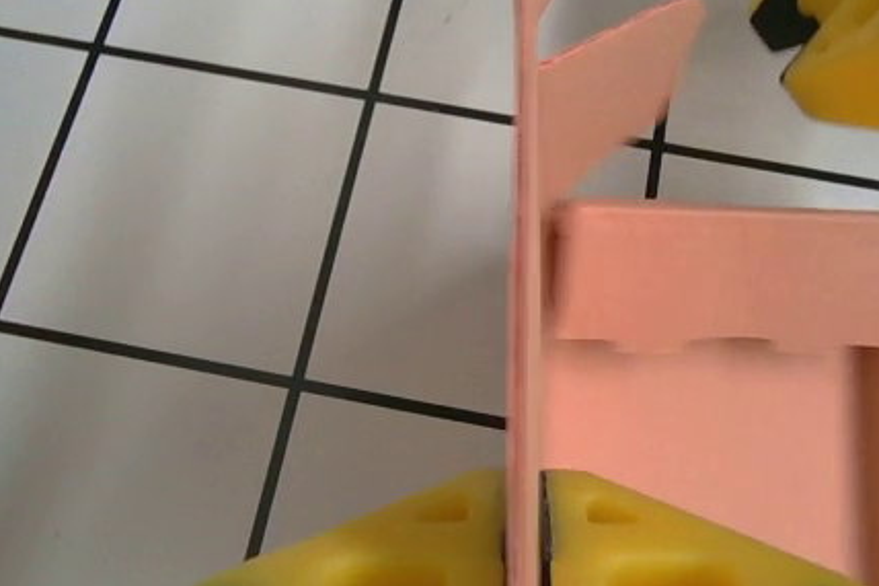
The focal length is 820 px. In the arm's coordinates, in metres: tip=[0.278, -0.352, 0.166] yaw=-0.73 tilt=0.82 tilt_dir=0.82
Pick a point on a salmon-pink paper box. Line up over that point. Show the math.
Salmon-pink paper box: pixel (756, 371)
Going straight down, the gripper lands at: (511, 514)
Gap right in the picture ≈ 0.072 m
Gap up in the picture ≈ 0.041 m
Picture right, in the arm's axes = (cos(yaw), sin(yaw)) = (cos(-0.73), sin(-0.73)) = (0.745, -0.667)
Picture up, in the arm's axes = (-sin(yaw), cos(yaw)) = (0.667, 0.745)
Move = gap right * picture right + gap up * picture up = 0.072 * (0.745, -0.667) + 0.041 * (0.667, 0.745) = (0.081, -0.017) m
Goal = tip + move = (0.278, -0.352) + (0.081, -0.017) = (0.359, -0.369) m
Distance to move = sqrt(0.081^2 + (-0.017)^2) = 0.083 m
Already lined up (within 0.02 m)? 0.083 >= 0.02, so no
